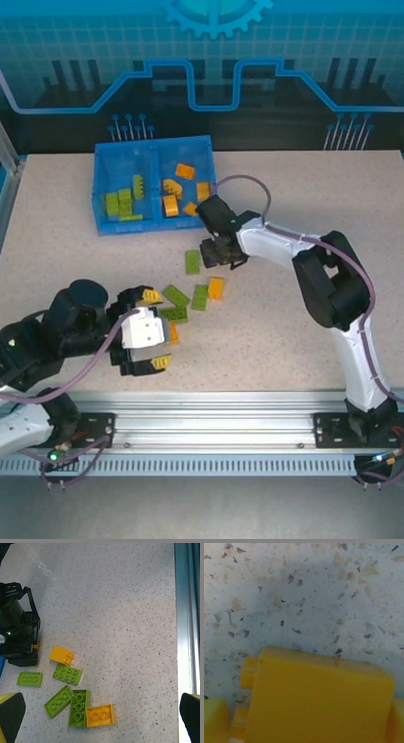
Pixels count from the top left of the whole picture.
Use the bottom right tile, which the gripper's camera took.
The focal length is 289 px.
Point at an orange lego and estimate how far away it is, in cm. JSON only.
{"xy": [318, 710], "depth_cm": 7.9}
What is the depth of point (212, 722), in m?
0.078
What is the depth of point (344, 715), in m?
0.079
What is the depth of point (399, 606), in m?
0.094
